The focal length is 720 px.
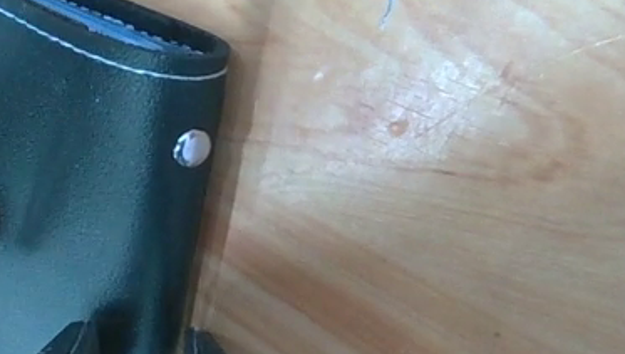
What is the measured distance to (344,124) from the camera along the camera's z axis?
0.116 meters

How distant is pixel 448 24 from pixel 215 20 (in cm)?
4.0

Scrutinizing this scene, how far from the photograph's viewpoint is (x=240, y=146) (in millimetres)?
127

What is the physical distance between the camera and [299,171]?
12.2 centimetres

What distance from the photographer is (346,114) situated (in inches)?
4.52

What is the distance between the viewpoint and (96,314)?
0.140 meters

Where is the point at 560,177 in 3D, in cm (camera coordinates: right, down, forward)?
(3.1, 0.0, 10.1)

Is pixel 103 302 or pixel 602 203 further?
pixel 103 302

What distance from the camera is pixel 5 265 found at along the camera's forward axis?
0.503ft

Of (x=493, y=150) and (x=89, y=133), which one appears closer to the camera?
(x=493, y=150)

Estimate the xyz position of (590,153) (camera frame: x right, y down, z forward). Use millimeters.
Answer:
(34, -2, 99)

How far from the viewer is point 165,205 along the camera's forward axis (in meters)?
0.125

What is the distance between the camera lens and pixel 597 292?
0.337 ft

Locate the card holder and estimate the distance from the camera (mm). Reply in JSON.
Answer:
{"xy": [59, 156], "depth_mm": 132}

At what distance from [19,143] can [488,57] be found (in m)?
0.088

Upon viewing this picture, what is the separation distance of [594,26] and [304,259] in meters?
0.056

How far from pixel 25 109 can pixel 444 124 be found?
0.254ft
